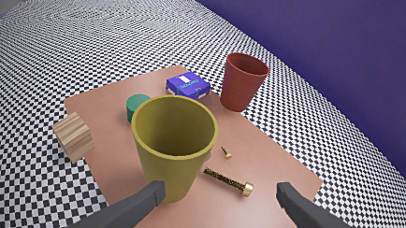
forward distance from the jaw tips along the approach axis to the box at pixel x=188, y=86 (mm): 212
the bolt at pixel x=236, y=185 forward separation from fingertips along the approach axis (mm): 101
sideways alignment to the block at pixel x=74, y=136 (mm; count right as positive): -177
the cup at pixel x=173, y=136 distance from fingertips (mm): 96
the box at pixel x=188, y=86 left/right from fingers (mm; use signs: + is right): -70
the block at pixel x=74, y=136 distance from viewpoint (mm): 184
